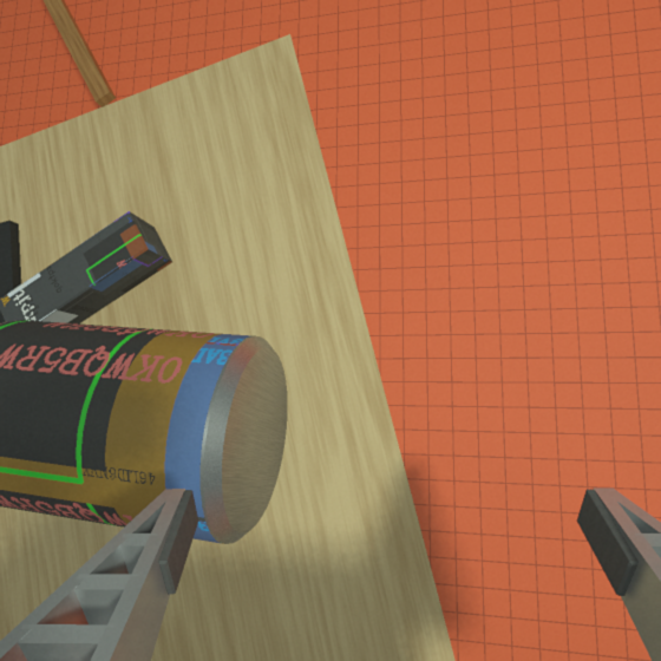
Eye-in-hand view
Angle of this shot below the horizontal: 76 degrees
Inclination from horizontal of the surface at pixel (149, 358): 42 degrees
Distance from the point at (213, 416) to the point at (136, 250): 0.11 m
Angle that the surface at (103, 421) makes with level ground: 4 degrees
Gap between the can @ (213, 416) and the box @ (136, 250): 0.01 m
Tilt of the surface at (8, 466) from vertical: 65 degrees
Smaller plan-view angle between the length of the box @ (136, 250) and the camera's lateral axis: 30 degrees
